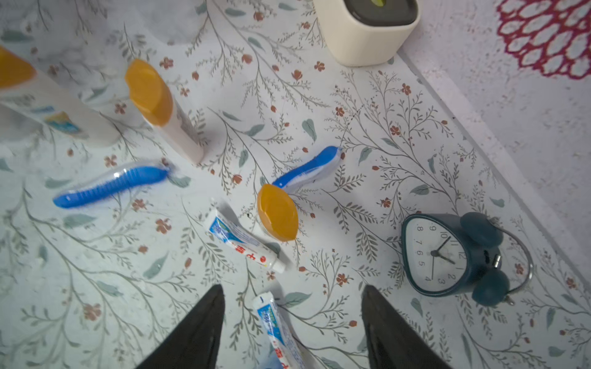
How deep is the teal twin-bell alarm clock near (x=447, y=255) relative to the fingertips, in the gripper's pointing direction, in centimeters? Reply in plain English.
Roughly 10.8 centimetres.
Where's the teal twin-bell alarm clock near (x=447, y=255) relative to the claw, left or right? Reply in plain English.
From what I can see, right.
Please tell me the depth of the small white toothpaste tube near (x=245, y=241) as seen from the camera. (Unit: centimeters) Reply in plain English.
Approximately 23.6 centimetres.
State whether the small white toothpaste tube near (x=245, y=241) appears left or right of the gripper. Reply in plain English.
Should be left.
